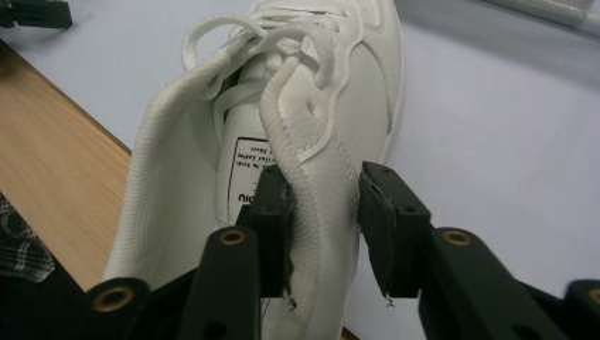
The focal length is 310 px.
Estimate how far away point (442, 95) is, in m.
0.201
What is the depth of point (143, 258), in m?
0.092
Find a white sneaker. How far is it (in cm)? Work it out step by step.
Location: (309, 99)
Edges: (145, 118), (356, 177)
Size in the image = sqrt((356 - 145)^2 + (177 - 118)^2) = 219 px
True size: about 6.3 cm
Distance = focal length * true size / size in the image = 310 * 6.3 / 219 = 8.9 cm
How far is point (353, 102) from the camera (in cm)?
11.4
